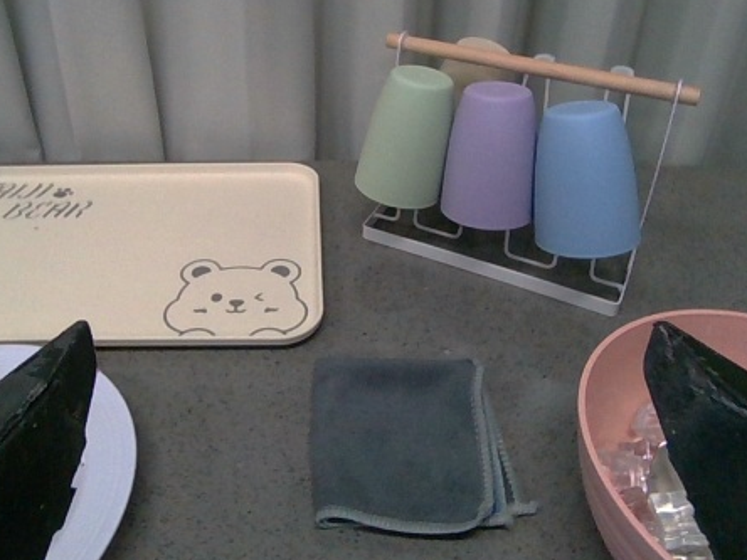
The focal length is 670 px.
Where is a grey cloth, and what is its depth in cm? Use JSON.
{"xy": [407, 456], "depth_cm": 42.3}
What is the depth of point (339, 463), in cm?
42.0
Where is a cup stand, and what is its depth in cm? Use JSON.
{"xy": [508, 256], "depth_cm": 60.0}
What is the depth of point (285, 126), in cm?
76.0
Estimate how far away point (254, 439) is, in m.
0.443
